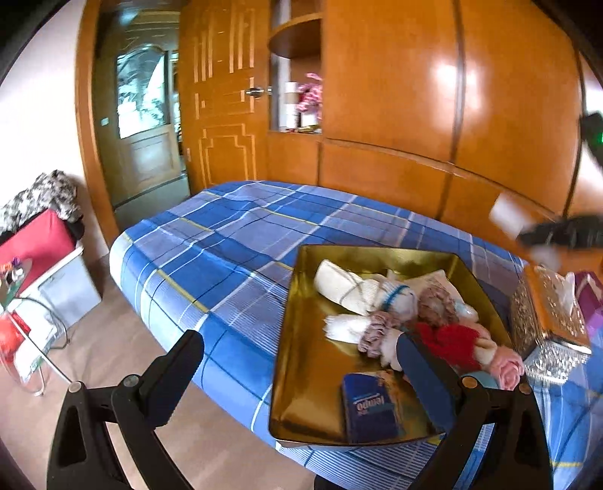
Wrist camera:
<question>What's the distance from my viewpoint to the bed at (226,245)?</question>
<answer>435 millimeters</answer>
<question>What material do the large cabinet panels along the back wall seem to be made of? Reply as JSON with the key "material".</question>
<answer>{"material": "wood"}</answer>
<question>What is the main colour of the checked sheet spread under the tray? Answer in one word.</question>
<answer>Blue</answer>
<question>Work out how far the wooden wardrobe at (396,94) is from the camera's viewpoint.</question>
<answer>440 millimeters</answer>
<question>Answer this for the image: the spot at (391,297) closer to the camera than the gold tray at (309,377)? Yes or no?</question>
<answer>no</answer>
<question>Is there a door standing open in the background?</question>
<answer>Yes, a door is open in the background.</answer>
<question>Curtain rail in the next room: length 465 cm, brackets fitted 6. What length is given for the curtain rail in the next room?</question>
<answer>465 cm</answer>
<question>i need the depth for the cream rolled cloth at (339,283)</question>
<answer>295 millimeters</answer>
